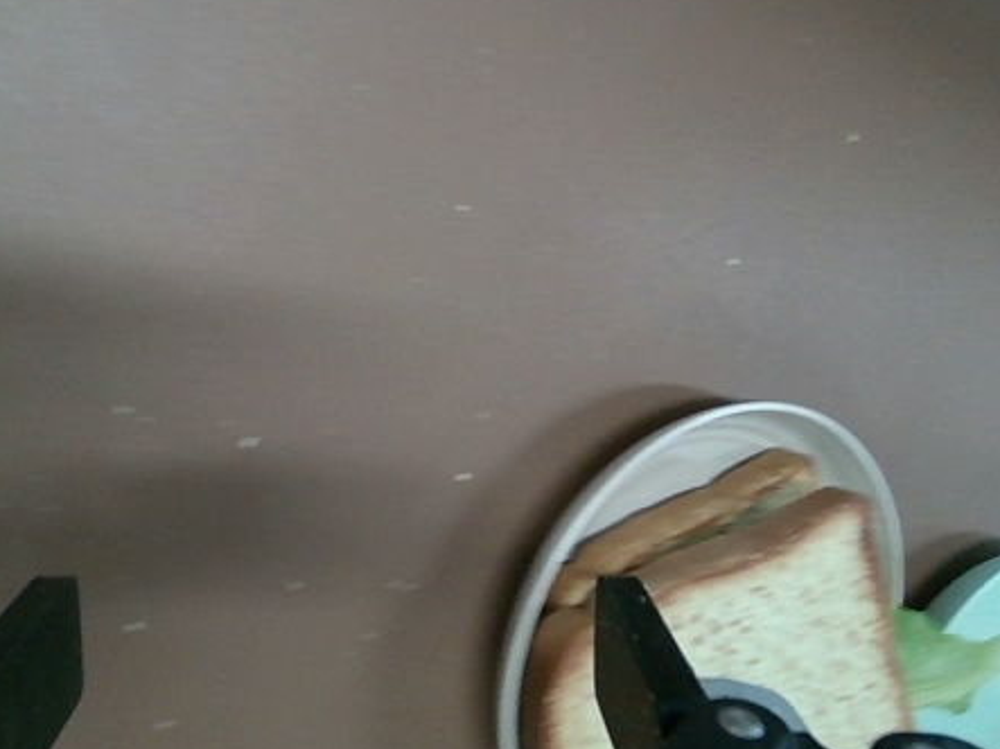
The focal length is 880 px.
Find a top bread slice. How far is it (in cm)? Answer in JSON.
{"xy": [773, 479], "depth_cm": 34.2}
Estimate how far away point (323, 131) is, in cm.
27.5
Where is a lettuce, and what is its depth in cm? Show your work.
Pixel: (946, 666)
Edge pixels: (940, 708), (958, 636)
Apparent size = sqrt((958 - 940)^2 + (708 - 636)^2) = 74 px
Actual size: about 3.1 cm
Depth = focal length * actual size / apparent size = 880 * 3.1 / 74 = 36.9 cm
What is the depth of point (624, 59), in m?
0.320
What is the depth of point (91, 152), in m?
0.247
